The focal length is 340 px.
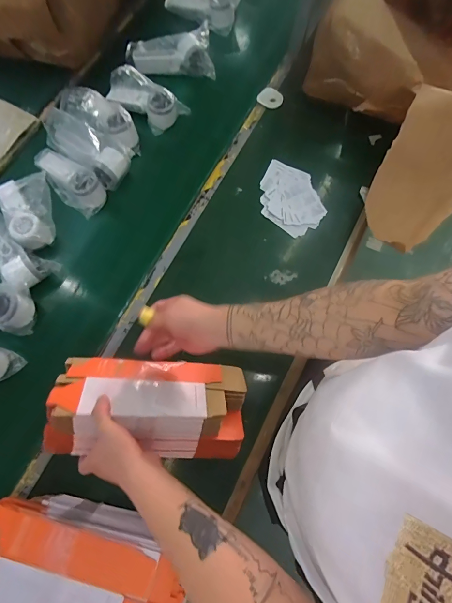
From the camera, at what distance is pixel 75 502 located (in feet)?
1.761

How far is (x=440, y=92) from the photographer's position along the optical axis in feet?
2.038

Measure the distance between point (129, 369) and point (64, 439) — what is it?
131 millimetres

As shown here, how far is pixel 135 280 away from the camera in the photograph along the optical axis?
80.9 centimetres

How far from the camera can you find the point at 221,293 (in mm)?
674

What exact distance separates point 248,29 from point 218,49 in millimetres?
273

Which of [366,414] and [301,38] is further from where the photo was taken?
[301,38]

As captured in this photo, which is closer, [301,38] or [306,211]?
[306,211]

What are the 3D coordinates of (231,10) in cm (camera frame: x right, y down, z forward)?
(1.2, -71.4, 83.3)

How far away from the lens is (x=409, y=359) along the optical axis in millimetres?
282

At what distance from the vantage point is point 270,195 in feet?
2.380

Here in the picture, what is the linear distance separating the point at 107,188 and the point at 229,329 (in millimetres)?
456

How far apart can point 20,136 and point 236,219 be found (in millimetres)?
516

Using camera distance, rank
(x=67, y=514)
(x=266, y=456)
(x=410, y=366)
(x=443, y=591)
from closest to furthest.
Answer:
1. (x=443, y=591)
2. (x=410, y=366)
3. (x=67, y=514)
4. (x=266, y=456)

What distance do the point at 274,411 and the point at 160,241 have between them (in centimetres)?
48.4

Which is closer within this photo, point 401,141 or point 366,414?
point 366,414

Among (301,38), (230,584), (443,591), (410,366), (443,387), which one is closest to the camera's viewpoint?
(443,591)

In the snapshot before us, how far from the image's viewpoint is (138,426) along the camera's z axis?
0.473 metres

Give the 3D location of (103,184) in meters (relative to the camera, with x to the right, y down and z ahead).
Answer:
(-0.253, -0.242, 0.701)

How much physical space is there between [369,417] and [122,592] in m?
0.423

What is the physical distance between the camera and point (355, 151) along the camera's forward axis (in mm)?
829

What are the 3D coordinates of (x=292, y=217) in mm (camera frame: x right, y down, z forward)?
(138, -175, 705)

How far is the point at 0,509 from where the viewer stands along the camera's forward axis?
18.66 inches
